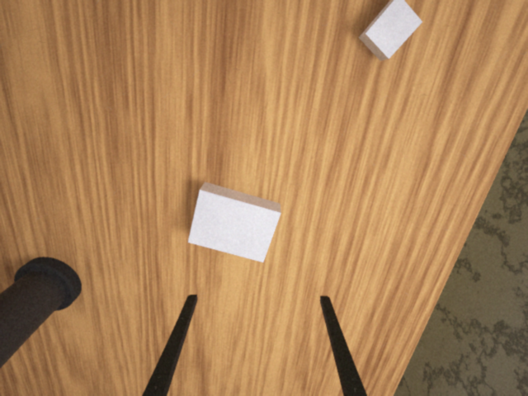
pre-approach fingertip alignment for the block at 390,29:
Right: 5.0 inches, up: 6.5 inches.
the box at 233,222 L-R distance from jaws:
Left: 1.5 inches.
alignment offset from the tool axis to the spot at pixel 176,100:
Left: 4.0 inches, up: 3.8 inches.
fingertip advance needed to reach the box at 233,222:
7.5 inches.
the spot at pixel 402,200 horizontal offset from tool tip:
Right: 7.4 inches.
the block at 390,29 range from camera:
10.7 inches.
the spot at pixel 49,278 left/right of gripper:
Left.
